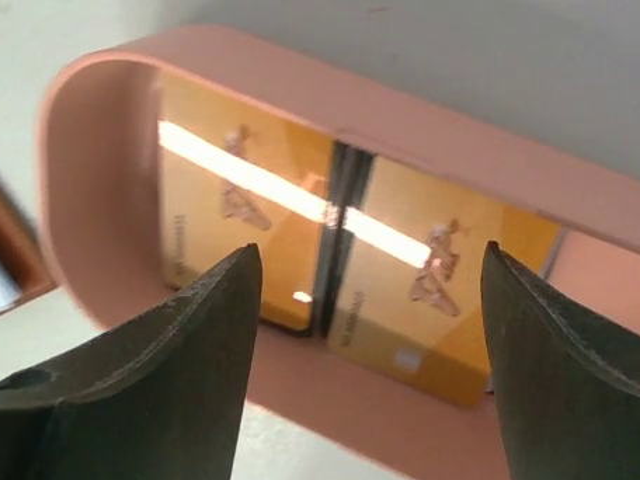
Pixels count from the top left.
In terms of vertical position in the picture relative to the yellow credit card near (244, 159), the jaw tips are further down.
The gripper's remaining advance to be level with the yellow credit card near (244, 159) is 4 cm.
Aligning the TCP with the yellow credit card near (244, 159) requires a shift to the left.
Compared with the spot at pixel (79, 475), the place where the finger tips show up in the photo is higher.
